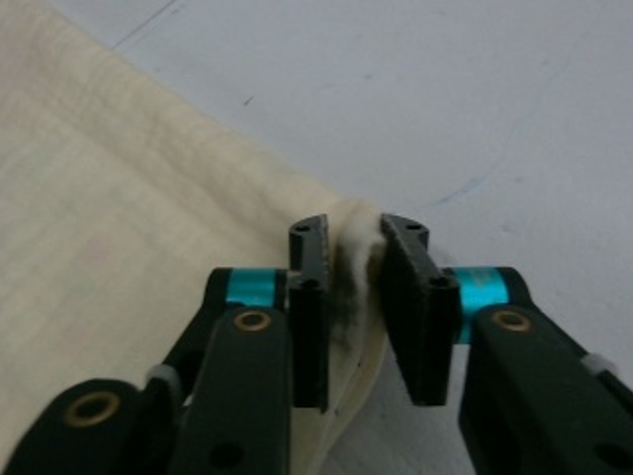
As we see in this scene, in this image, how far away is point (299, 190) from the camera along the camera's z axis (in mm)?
107

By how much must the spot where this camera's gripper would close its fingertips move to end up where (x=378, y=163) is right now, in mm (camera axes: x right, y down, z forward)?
(11, -28, 14)

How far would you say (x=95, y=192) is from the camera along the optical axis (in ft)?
0.43

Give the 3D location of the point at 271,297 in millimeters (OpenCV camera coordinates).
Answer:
(-8, 11, 79)

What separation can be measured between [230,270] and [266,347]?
0.03 meters

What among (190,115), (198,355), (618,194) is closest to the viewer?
(198,355)

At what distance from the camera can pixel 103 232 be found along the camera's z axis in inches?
4.93

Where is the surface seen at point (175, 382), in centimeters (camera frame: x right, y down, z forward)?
(-2.1, 2.1, 6.2)

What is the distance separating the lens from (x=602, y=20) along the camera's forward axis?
142mm

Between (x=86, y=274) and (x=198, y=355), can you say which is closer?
(x=198, y=355)

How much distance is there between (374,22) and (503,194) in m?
0.08

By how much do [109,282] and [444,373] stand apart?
0.09 meters

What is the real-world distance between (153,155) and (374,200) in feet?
0.23

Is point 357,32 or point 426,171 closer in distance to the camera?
point 426,171

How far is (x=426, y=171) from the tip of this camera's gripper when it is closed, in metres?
0.04

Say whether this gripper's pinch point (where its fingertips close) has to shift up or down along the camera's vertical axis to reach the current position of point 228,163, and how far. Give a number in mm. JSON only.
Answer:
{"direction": "up", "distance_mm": 28}

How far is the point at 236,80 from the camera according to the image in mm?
145

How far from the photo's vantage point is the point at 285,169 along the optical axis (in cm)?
12.5

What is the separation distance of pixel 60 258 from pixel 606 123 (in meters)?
0.16

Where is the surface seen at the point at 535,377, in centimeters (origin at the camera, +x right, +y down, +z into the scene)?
(2.8, 1.8, 5.6)

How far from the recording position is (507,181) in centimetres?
12.1

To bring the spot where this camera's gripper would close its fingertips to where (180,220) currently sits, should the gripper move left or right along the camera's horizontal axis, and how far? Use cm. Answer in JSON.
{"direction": "left", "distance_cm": 4.7}

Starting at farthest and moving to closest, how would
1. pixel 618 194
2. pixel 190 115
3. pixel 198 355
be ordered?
pixel 190 115 → pixel 618 194 → pixel 198 355

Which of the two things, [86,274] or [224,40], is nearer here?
[86,274]

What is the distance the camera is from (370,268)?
93 mm

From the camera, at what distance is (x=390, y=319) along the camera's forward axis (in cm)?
8.7
